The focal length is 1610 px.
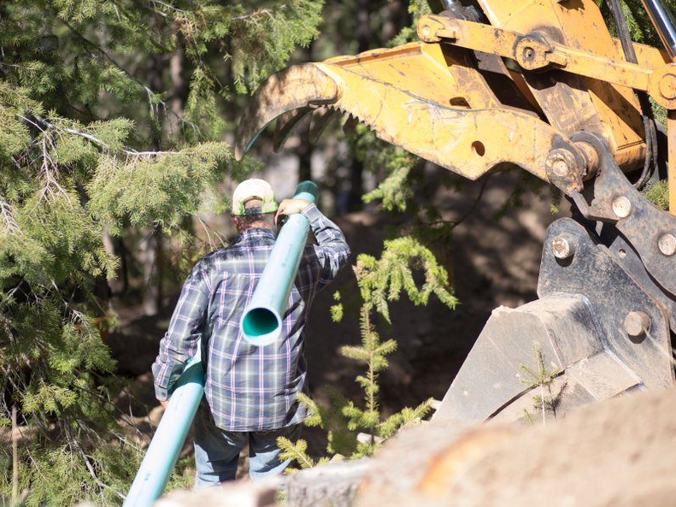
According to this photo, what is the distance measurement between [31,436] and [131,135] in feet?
6.77

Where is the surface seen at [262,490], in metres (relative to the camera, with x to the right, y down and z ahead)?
(-0.24, 0.77, 5.23)

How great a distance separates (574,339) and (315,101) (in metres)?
2.41

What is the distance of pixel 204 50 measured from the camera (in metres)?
11.1

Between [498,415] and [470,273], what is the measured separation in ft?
33.5

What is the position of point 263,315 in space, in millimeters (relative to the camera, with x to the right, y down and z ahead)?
(-315, 261, 6815)

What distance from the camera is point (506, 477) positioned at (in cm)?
411

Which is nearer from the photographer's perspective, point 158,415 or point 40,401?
point 40,401

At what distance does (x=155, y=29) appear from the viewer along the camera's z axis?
11.0 meters

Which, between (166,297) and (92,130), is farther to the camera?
(166,297)

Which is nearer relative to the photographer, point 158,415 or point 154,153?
point 154,153

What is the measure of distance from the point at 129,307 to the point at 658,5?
1467cm

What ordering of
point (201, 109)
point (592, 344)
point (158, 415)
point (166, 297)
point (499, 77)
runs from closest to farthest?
point (592, 344)
point (499, 77)
point (201, 109)
point (158, 415)
point (166, 297)

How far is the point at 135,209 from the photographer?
844 cm

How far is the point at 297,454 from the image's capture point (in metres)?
7.49

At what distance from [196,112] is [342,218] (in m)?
7.30

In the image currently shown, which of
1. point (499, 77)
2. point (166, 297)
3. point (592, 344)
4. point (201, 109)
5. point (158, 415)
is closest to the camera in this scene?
point (592, 344)

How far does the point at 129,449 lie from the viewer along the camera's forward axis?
35.1 feet

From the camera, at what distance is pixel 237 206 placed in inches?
320

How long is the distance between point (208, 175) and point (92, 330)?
4.80ft

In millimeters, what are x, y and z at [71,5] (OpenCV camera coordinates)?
(-1566, -1456, 9447)

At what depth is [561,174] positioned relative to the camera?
7591 mm

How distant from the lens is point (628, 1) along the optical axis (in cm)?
1068
